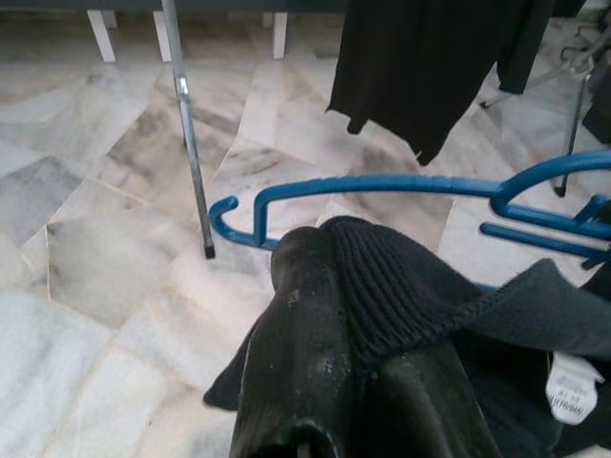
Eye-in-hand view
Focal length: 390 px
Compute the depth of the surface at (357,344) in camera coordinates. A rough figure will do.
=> I'd estimate 6 cm.
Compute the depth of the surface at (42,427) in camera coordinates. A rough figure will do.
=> That's 66 cm.
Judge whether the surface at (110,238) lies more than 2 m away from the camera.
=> no
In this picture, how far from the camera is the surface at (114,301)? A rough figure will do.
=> Around 81 cm.
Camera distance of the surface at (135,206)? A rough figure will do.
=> Close to 95 cm.
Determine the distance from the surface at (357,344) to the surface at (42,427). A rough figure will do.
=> Close to 83 cm.
